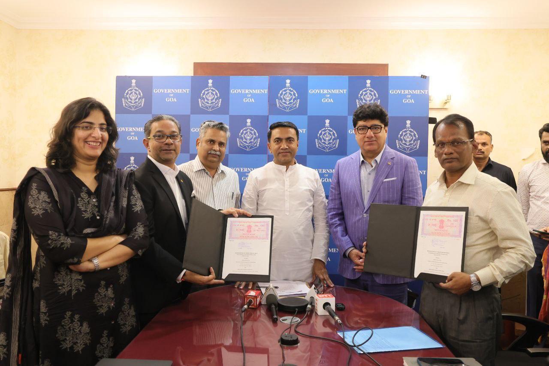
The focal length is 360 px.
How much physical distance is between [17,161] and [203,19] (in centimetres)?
318

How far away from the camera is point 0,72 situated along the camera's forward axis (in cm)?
466

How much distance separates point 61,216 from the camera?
1.61 meters

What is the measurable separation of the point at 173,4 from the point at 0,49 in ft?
7.78

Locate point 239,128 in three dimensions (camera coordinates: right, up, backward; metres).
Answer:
(-0.40, 0.62, -4.12)

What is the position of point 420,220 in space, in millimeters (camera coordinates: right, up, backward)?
(707, -183, -1754)

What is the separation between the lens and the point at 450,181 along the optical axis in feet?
6.09

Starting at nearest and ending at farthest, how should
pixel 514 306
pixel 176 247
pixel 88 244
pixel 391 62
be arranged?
pixel 88 244
pixel 176 247
pixel 514 306
pixel 391 62

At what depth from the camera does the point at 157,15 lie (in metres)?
4.64

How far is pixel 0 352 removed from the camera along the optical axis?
163 centimetres

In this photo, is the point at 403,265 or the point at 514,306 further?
the point at 514,306

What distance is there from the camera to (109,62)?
4.87 meters

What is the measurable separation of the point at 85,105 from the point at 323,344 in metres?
1.52

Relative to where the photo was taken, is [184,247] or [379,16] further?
[379,16]

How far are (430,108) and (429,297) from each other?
3.53 m

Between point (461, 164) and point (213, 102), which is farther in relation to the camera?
point (213, 102)

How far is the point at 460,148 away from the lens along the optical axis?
176 cm

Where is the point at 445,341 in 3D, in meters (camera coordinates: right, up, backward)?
(0.79, -0.73, -1.67)

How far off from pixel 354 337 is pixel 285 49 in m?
4.08

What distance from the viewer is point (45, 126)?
4.96 m

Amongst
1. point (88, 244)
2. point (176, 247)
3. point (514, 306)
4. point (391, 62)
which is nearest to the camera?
point (88, 244)

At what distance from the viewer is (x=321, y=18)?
15.1 feet

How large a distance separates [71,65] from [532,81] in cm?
607
